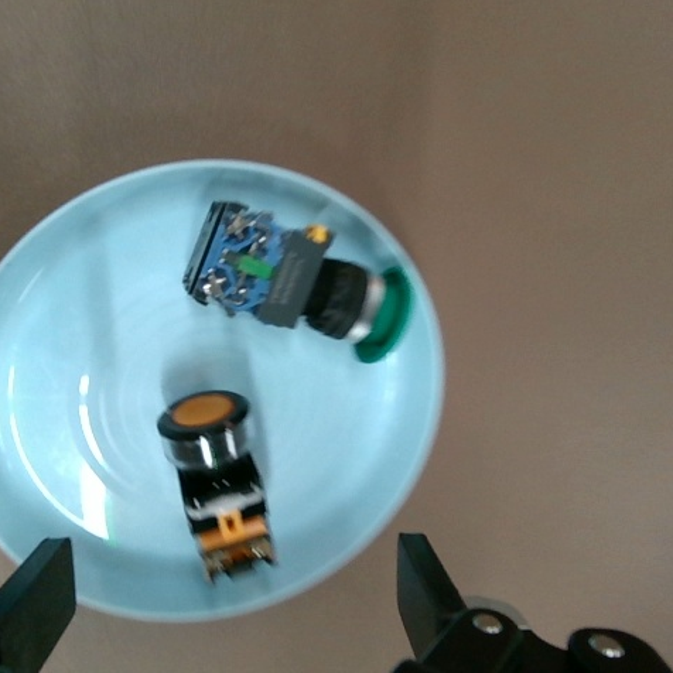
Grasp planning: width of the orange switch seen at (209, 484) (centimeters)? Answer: 2.9 cm
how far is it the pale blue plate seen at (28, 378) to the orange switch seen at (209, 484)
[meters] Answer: 0.077 m
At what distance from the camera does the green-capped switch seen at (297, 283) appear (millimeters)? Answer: 183 mm
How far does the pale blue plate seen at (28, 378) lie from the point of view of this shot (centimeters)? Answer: 20.0 cm
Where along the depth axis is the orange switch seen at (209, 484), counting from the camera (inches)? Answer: 7.9 in
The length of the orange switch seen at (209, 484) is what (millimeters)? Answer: 73 mm
